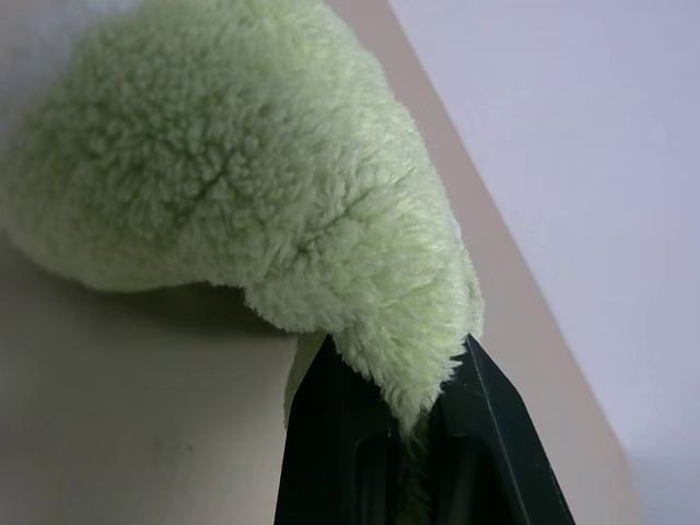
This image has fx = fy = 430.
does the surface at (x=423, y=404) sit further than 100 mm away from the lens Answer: No
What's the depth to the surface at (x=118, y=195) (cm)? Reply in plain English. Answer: Measured from the camera, the surface at (x=118, y=195) is 6.2 cm away.
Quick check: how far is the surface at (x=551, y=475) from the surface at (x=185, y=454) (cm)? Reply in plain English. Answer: The actual distance between the surface at (x=551, y=475) and the surface at (x=185, y=454) is close to 9.1 cm.
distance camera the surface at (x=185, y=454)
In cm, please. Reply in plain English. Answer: In this image, the depth of the surface at (x=185, y=454) is roughly 11.2 cm.
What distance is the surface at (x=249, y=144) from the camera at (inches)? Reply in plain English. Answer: The estimated depth of the surface at (x=249, y=144) from the camera is 2.3 in.
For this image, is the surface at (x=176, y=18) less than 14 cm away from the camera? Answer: Yes
